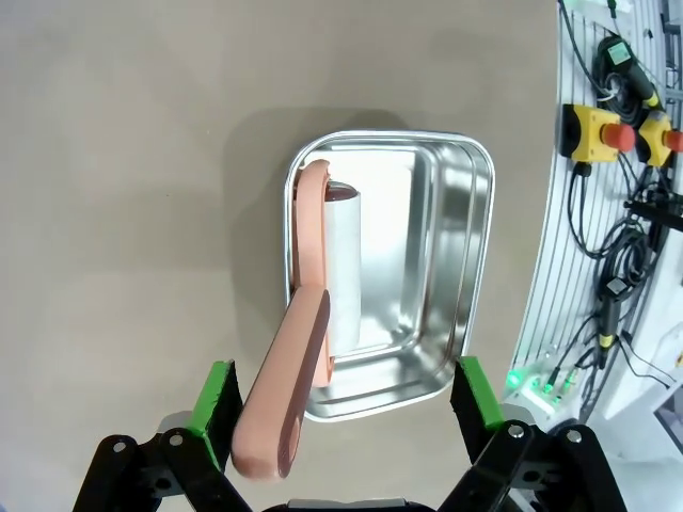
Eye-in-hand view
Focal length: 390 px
Would you say the roller handle at pixel (x=286, y=410) or pixel (x=145, y=53) is farther from the camera? Reply in plain English.
=> It would be pixel (x=145, y=53).
Is pixel (x=123, y=362) or pixel (x=576, y=258) the nearer one? Reply in plain English.
=> Should be pixel (x=123, y=362).
Along the viewing direction, how far away is the steel pan at pixel (x=477, y=245)? Reply in plain English.
=> It's about 23.9 centimetres away.
Which sits further from the lens, pixel (x=616, y=288) or pixel (x=370, y=222)? Reply in plain English.
=> Pixel (x=616, y=288) is further.
Let me know the depth of pixel (x=248, y=168). Reply in plain English.
=> Depth: 22.8 centimetres.
